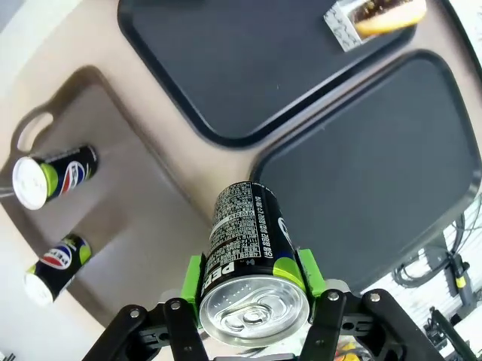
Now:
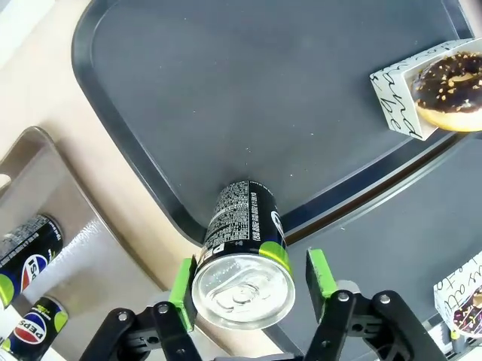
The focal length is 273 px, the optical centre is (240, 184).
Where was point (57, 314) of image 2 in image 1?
[82, 248]
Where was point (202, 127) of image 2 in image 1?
[212, 58]
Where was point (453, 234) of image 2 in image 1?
[422, 139]
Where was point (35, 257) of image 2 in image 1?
[76, 164]
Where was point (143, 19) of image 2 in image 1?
out of view
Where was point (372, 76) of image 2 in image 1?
[324, 16]
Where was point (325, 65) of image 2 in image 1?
[292, 13]
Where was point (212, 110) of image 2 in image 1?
[219, 46]
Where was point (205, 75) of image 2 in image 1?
[213, 25]
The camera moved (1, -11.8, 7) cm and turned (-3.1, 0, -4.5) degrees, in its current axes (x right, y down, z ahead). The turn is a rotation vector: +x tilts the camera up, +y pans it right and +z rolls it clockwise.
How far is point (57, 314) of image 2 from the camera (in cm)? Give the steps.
Same point in image 1: (82, 248)
Lens distortion: too large to triangulate
Depth ≈ 27.2 cm
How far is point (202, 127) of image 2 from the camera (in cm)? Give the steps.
Same point in image 1: (212, 58)
Lens distortion: too large to triangulate
Depth ≈ 21.3 cm
